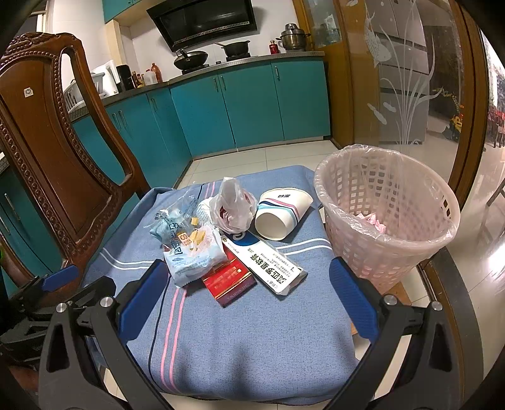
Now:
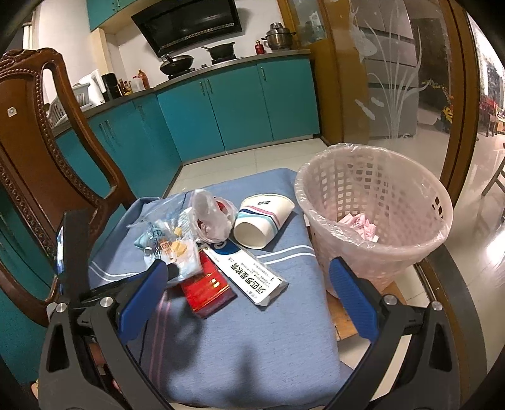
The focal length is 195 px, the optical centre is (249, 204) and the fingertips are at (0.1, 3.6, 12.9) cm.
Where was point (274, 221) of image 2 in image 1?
[294, 213]
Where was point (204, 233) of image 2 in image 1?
[226, 223]
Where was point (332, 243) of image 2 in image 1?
[349, 237]
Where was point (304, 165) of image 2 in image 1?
[322, 162]
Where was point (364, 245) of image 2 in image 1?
[381, 238]
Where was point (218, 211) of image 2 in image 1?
[244, 200]
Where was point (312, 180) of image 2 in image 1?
[329, 178]
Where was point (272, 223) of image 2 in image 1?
[293, 215]
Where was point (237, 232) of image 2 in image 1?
[258, 223]
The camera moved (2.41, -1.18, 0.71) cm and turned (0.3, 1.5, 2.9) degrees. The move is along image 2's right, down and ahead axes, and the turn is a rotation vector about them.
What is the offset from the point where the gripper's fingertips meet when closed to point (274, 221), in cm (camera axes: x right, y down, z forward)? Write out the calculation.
In image 1: (294, 213)
Lens distortion: too large to triangulate
Depth ≈ 27.0 cm
Right of the camera = (x − centre x) × depth ÷ focal length = (274 − 249) × 27.0 ÷ 195 = 3.5 cm
Down from the camera = (y − centre y) × depth ÷ focal length = (221 − 204) × 27.0 ÷ 195 = 2.4 cm
From the fingertips = (right, down, depth) − fingertips = (3.5, 2.4, 27.0) − (0.1, 3.6, 12.9) = (3.4, -1.2, 14.1) cm
Between the fingers? no
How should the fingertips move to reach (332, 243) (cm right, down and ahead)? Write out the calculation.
In image 1: (349, 237)
Lens distortion: too large to triangulate
Depth ≈ 23.2 cm
Right of the camera ≈ 10.7 cm
Down from the camera ≈ 5.0 cm
From the fingertips = (right, down, depth) − fingertips = (10.7, 5.0, 23.2) − (0.1, 3.6, 12.9) = (10.6, 1.4, 10.3) cm
Between the fingers? no
